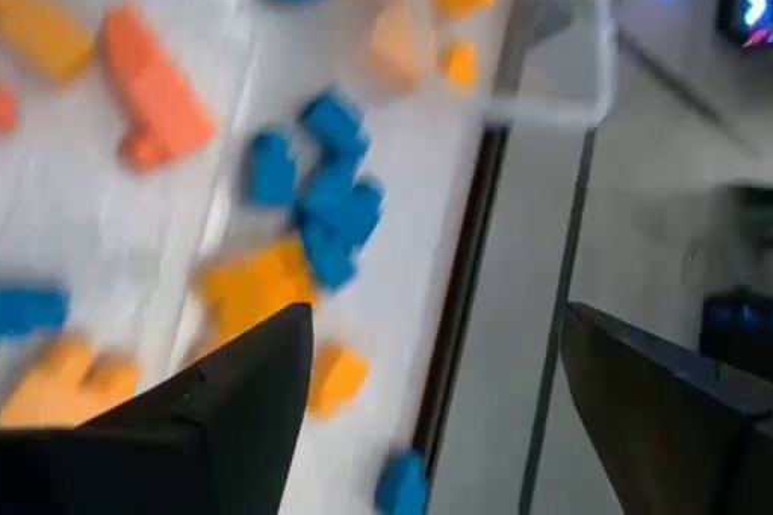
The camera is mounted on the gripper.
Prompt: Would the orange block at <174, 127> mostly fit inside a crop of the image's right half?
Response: no

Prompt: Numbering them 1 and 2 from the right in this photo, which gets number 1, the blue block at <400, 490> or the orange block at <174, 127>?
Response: the blue block

